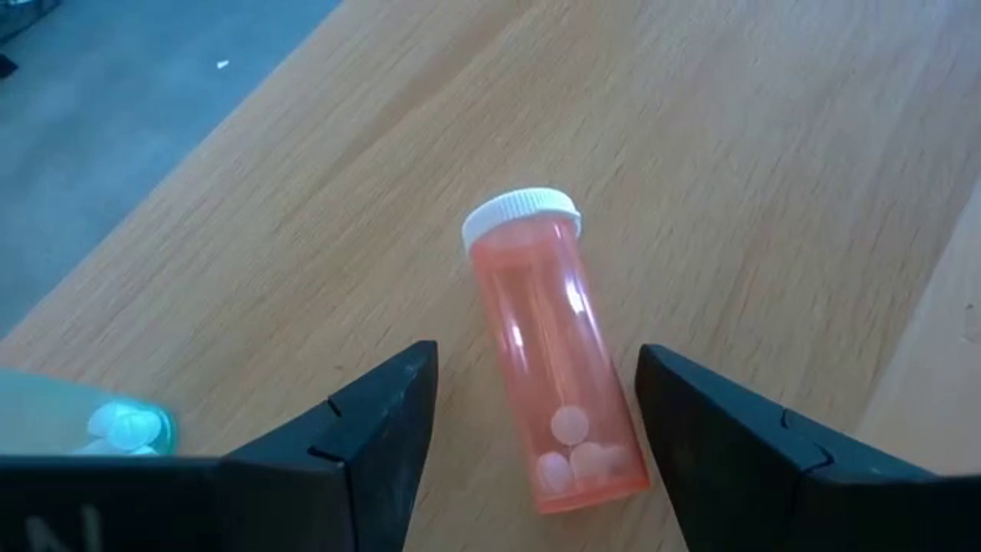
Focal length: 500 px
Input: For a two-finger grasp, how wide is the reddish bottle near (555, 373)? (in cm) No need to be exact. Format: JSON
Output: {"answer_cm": 2}
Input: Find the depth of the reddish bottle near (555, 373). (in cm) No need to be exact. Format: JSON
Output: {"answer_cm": 11}
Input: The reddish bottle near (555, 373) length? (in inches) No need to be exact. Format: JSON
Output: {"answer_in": 3}
